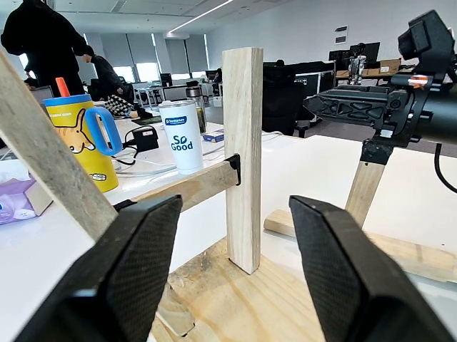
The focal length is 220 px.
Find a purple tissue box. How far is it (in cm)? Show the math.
Location: (24, 199)
Opposite edges: (19, 181), (27, 218)
Size in pixels = sqrt((27 - 19)^2 + (218 - 181)^2) = 38 px
True size: about 7.6 cm
Depth = focal length * true size / size in pixels = 220 * 7.6 / 38 = 44.0 cm
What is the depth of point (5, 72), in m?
0.085
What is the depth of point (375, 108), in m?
0.201
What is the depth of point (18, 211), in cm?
41.2
